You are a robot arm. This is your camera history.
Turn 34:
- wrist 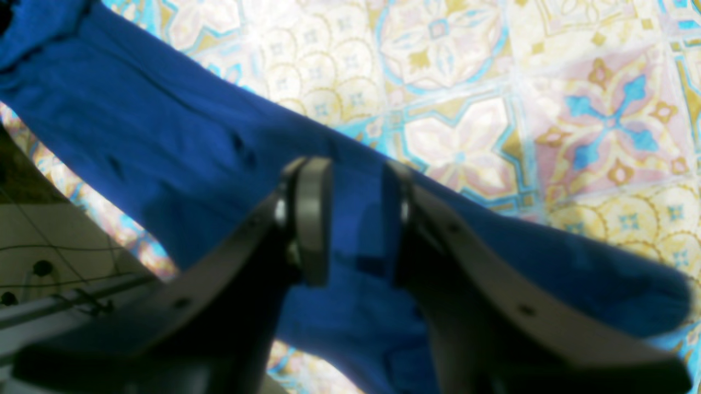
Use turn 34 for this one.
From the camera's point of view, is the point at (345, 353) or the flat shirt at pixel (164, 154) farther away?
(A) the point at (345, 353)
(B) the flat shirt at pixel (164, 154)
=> (B) the flat shirt at pixel (164, 154)
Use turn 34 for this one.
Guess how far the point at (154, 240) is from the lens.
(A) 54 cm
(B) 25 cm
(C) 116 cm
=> (B) 25 cm
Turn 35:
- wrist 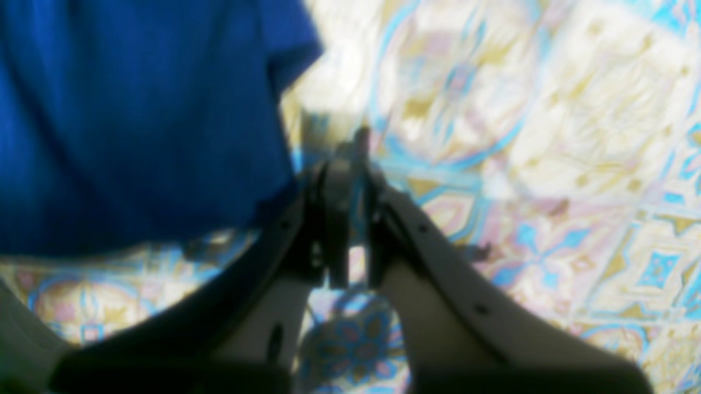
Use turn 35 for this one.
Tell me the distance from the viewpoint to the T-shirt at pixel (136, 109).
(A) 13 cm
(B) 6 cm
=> (A) 13 cm
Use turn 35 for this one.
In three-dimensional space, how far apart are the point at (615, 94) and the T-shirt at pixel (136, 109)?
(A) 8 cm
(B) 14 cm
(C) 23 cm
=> (C) 23 cm
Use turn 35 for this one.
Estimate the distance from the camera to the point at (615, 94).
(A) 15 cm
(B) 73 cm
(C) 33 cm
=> (A) 15 cm
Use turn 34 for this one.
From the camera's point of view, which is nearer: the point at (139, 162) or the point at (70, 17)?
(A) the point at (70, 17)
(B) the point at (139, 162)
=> (B) the point at (139, 162)
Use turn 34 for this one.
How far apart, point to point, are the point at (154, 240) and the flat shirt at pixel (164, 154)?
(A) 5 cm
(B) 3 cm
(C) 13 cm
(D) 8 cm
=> (D) 8 cm
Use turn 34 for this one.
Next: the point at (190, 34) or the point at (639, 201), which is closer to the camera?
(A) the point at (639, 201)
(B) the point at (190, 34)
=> (A) the point at (639, 201)
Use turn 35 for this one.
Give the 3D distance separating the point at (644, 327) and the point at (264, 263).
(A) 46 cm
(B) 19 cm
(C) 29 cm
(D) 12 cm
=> (C) 29 cm
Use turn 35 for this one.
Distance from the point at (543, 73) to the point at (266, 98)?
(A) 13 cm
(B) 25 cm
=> (A) 13 cm
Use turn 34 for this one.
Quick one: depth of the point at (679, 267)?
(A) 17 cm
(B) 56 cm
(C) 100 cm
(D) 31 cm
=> (A) 17 cm
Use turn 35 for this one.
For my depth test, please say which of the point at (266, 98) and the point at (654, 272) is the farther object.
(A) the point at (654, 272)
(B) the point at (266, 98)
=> (A) the point at (654, 272)
